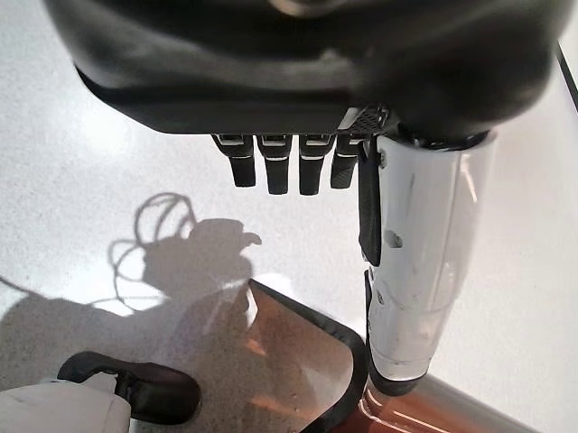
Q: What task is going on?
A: The task isn't clear, but the robot hand is held over a pale surface near a brownish object with a dark edge.
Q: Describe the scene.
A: A black robotic hand with several fingers and a white, scuffed segment hangs over a pale, speckled surface. Below it is a brownish, copper-toned object with a dark edge, and a black and white part shows at the lower left. Bright light casts a shadow with looping cable shapes across the surface.
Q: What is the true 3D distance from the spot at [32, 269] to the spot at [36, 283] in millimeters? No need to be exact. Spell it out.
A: Twenty millimetres
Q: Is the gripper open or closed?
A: It looks open, with its fingers extended and nothing visibly held.
